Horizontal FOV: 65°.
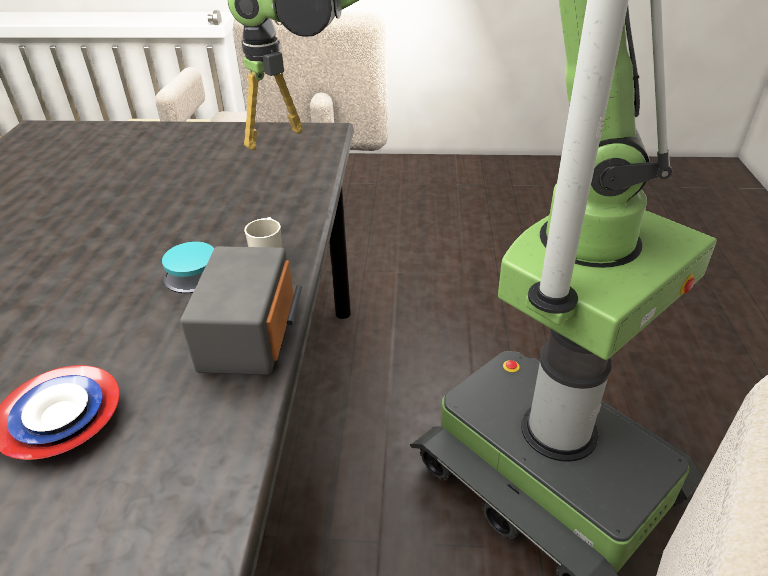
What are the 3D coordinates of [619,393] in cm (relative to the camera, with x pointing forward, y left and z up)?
(201.1, -78.1, -35.0)

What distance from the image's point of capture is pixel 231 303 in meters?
1.03

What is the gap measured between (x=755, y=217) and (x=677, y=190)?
1.221 ft

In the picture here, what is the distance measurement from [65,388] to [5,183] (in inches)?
36.30

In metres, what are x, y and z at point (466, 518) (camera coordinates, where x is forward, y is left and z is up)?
(1.669, -0.227, -0.635)

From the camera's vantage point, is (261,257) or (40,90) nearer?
(261,257)

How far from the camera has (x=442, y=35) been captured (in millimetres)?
3003

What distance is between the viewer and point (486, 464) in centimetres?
162.8

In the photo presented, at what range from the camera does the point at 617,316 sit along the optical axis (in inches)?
41.88

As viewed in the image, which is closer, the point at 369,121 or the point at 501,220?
the point at 369,121

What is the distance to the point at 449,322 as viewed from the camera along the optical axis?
2299mm

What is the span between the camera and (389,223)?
9.346 ft

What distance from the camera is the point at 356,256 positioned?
2.65 m

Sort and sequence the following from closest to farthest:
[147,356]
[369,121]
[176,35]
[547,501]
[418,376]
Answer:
[147,356], [547,501], [418,376], [369,121], [176,35]

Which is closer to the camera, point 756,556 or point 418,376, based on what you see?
point 756,556

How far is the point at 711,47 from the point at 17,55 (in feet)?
11.02

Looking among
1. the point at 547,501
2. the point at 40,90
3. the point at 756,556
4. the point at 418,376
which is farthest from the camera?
the point at 40,90

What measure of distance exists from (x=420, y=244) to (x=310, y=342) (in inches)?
29.89

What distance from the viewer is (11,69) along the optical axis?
9.671 feet

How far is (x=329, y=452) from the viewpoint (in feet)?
6.06

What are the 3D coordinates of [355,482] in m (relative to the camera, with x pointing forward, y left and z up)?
(1.763, 0.083, -0.566)

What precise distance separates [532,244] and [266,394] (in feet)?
2.01

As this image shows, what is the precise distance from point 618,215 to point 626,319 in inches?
7.74
